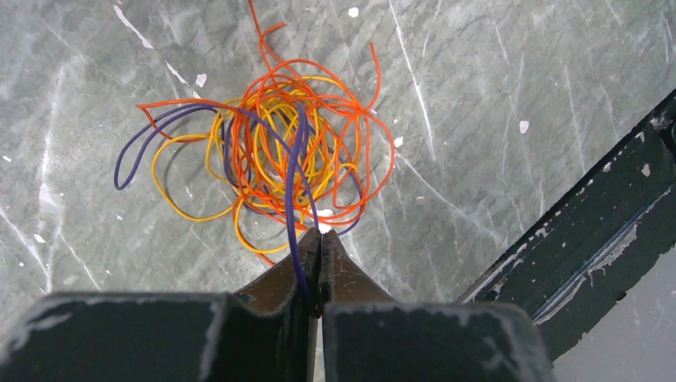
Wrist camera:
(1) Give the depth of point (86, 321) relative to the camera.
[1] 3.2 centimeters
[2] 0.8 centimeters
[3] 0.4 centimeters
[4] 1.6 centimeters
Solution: [1] 3.2 centimeters
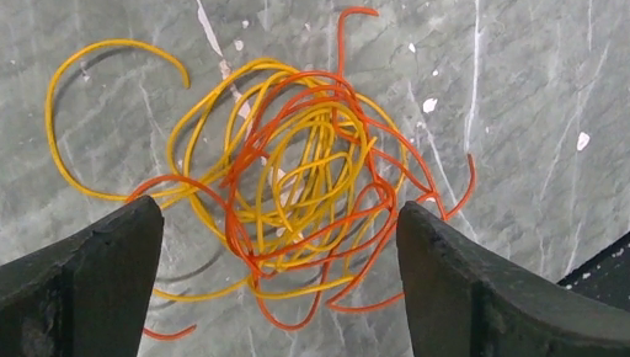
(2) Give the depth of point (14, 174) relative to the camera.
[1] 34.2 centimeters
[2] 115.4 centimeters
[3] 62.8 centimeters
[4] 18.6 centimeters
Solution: [4] 18.6 centimeters
